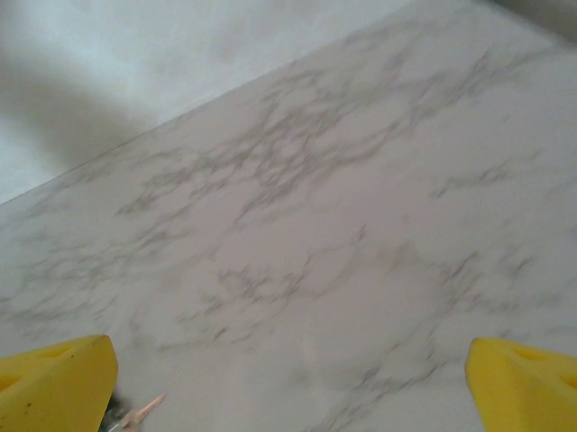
In the real scene, the spot at pixel (x=83, y=230) and the spot at pixel (x=318, y=298) are separated by 35.8 cm, point to point.
The z-distance from the camera to the spot at pixel (x=83, y=230) is 47.8 cm.
Along the camera's viewing axis, the spot at pixel (x=318, y=298) is 29.4 cm out.
In this photo, of the spot at pixel (x=559, y=53) and the spot at pixel (x=30, y=28), the more distant one is the spot at pixel (x=30, y=28).
The spot at pixel (x=383, y=370) appears at a camera distance of 24.4 cm.
The spot at pixel (x=327, y=349) is at a depth of 26.6 cm.
The Euclidean distance from the spot at pixel (x=456, y=350) to the spot at pixel (x=30, y=28) measures 58.2 cm.
